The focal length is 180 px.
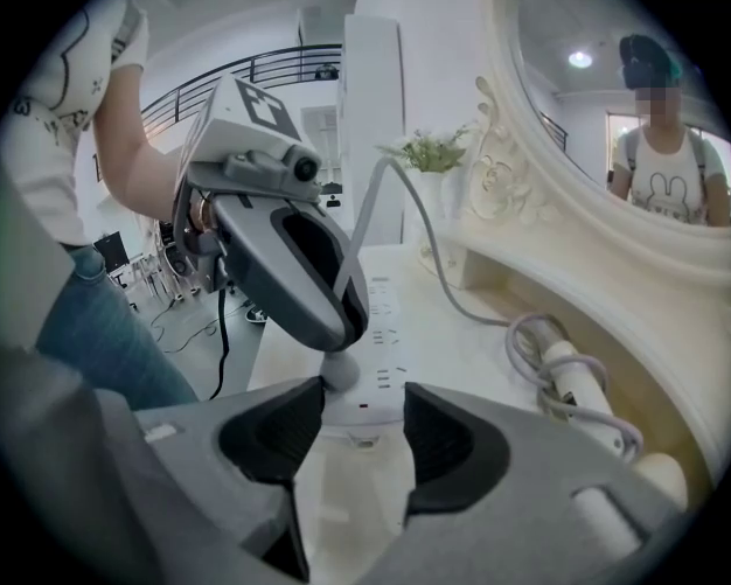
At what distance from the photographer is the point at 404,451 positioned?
3.85 inches

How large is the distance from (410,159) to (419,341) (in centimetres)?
44.0

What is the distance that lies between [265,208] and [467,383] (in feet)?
0.73

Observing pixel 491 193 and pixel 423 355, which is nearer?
pixel 423 355

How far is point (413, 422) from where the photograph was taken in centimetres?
6.2

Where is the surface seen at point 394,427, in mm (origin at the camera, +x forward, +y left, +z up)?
(112, -22, -102)

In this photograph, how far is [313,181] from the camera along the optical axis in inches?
5.14

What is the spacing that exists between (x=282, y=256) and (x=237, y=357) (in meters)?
1.53

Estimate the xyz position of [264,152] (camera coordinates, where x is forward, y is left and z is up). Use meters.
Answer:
(0.104, 0.078, 0.109)

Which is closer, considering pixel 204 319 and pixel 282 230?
pixel 282 230

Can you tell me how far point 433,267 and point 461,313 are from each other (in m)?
0.13

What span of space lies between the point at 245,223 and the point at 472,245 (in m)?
0.25

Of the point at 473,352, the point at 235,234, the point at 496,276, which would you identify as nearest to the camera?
the point at 235,234

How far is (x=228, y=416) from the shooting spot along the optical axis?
35mm

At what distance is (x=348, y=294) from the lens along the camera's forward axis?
0.378 feet

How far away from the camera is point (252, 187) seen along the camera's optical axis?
102 millimetres

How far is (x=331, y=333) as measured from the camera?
98 mm

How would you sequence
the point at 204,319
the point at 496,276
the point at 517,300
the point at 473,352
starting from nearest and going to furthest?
the point at 473,352 → the point at 517,300 → the point at 496,276 → the point at 204,319

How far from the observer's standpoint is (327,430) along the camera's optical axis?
113 mm

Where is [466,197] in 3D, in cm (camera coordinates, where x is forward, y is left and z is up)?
(35.8, -24.1, 22.6)

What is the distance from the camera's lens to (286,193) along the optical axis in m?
0.12

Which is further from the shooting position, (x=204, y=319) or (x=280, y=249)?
(x=204, y=319)

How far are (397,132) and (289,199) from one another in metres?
0.87
